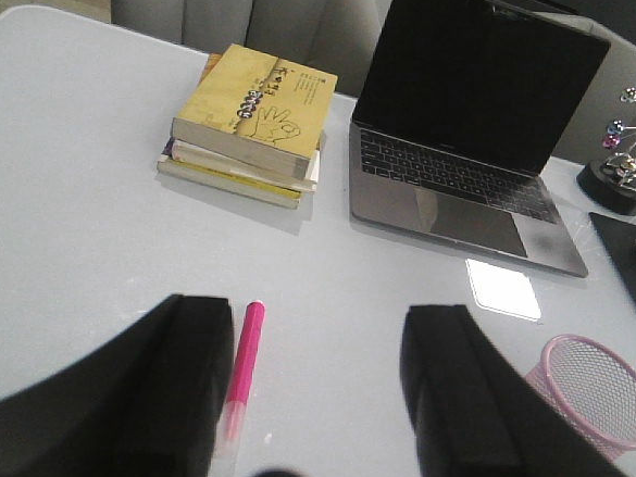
### Give me the depth of the point at (x=52, y=287). A rough figure will do. Spell it out.
four hundred twenty-seven millimetres

### From where this photo was taken, how far away is the point at (x=570, y=393)? A rough figure will do. Spell it out.
four hundred twenty-seven millimetres

### is the point at (x=475, y=134) further away than 1000 millimetres from cam
no

### How far does the point at (x=223, y=288) lie from the point of view of this shot? A rough figure will do. Spell it out.
four hundred seventy-six millimetres

### How far back from the lens is the point at (x=256, y=38)? A rough figure will do. Spell it out.
one thousand forty-three millimetres

### Checking: how far is the point at (x=536, y=351) from my camera right now? A rough figure will do. Spell it out.
five hundred thirty-seven millimetres

